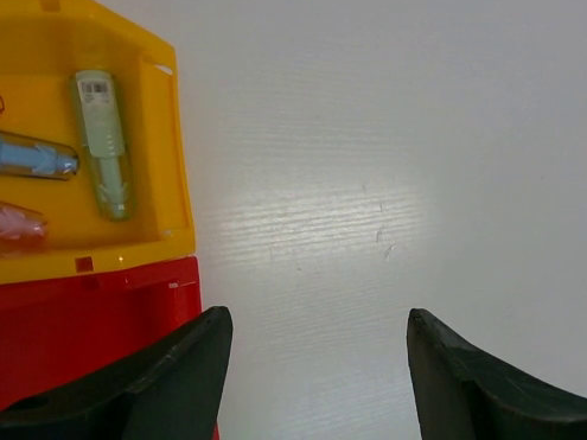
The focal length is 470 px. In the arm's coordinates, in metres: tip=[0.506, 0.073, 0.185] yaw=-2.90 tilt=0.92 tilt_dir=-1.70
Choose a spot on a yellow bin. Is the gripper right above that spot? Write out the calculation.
Yellow bin: pixel (21, 43)
Going straight down, the gripper lands at: (214, 278)
Error right in the image: about -0.097 m
Error up in the image: about 0.119 m
Image right, in the arm's axes = (cos(yaw), sin(yaw)) = (cos(-2.90), sin(-2.90)) = (-0.971, -0.239)
Image up, in the arm's axes = (-sin(yaw), cos(yaw)) = (0.239, -0.971)
Move = error right * image right + error up * image up = -0.097 * (-0.971, -0.239) + 0.119 * (0.239, -0.971) = (0.123, -0.092) m
New position = tip + move = (0.506, 0.073) + (0.123, -0.092) = (0.629, -0.019) m
Length of the move = sqrt(0.123^2 + (-0.092)^2) = 0.154 m
Lined up (within 0.02 m)? 0.154 >= 0.02, so no
